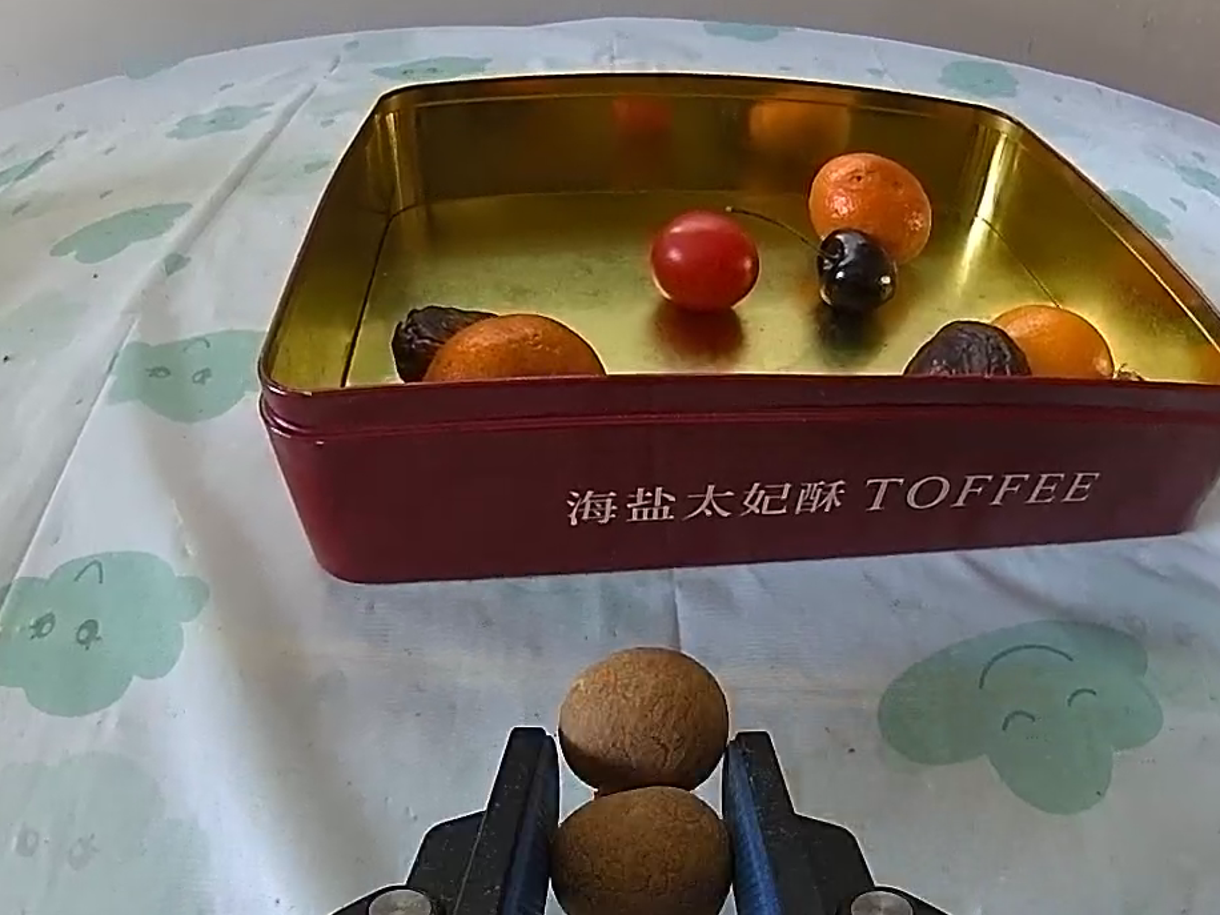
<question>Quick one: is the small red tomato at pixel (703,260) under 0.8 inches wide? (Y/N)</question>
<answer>N</answer>
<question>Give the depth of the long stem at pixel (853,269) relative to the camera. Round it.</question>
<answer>9 inches</answer>
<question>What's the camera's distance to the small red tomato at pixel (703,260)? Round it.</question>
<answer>9 inches</answer>
